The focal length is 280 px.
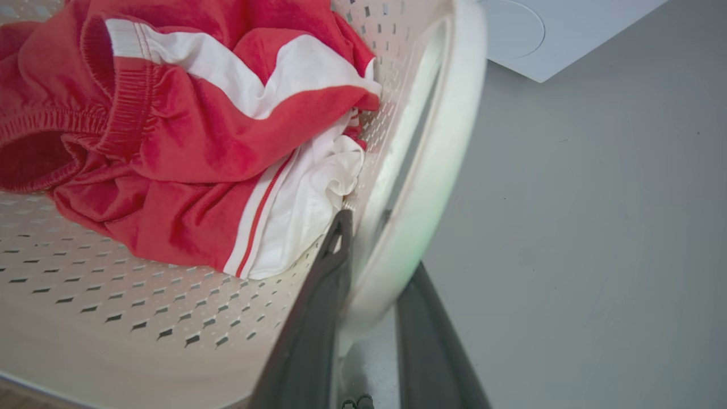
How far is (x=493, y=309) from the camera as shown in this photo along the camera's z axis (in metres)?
0.374

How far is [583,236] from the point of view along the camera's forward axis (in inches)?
14.58

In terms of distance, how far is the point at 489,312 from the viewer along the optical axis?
374mm

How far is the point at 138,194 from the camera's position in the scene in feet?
0.669

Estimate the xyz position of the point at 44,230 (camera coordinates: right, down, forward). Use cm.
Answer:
(-22.3, 2.1, 18.7)

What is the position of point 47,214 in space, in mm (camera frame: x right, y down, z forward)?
(-240, 10, 204)

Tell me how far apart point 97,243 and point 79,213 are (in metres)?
0.027

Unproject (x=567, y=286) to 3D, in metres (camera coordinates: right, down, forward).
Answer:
(0.280, 0.115, 0.372)

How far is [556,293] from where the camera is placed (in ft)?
1.222

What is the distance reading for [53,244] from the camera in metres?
0.181

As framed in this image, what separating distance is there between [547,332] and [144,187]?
486mm

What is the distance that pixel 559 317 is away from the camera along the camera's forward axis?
37.4cm

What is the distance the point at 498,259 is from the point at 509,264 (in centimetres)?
1.6

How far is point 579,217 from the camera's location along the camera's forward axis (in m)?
0.369

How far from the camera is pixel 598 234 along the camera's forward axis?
37.0cm
